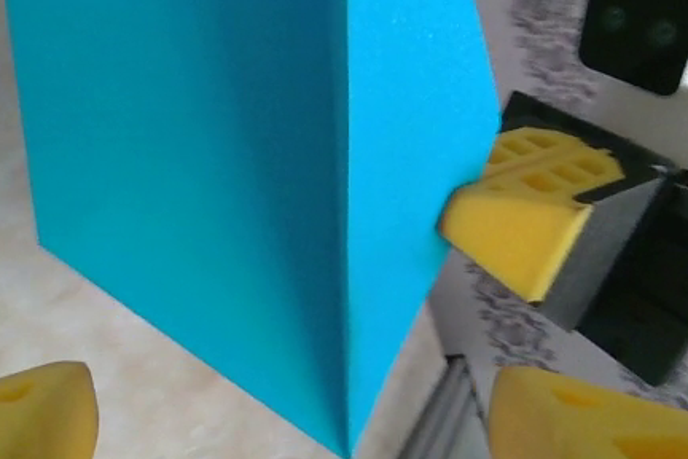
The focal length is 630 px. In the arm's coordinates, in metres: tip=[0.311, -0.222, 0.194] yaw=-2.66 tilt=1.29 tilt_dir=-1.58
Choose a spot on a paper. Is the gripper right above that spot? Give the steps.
Paper: at (220, 179)
Going straight down, the gripper lands: left of the picture
Gap right in the picture ≈ 0.037 m
Gap up in the picture ≈ 0.072 m
Picture right, in the arm's axes = (cos(yaw), sin(yaw)) = (cos(-2.66), sin(-2.66)) = (-0.886, -0.463)
Picture up, in the arm's axes = (-sin(yaw), cos(yaw)) = (0.463, -0.886)
Move = gap right × picture right + gap up × picture up = 0.037 × (-0.886, -0.463) + 0.072 × (0.463, -0.886) = (0.001, -0.081) m
New position = tip + move = (0.311, -0.222) + (0.001, -0.081) = (0.312, -0.303) m
Length of the move = √(0.001² + (-0.081)²) = 0.081 m
Lined up (within 0.02 m)? 0.081 ≥ 0.02, so no
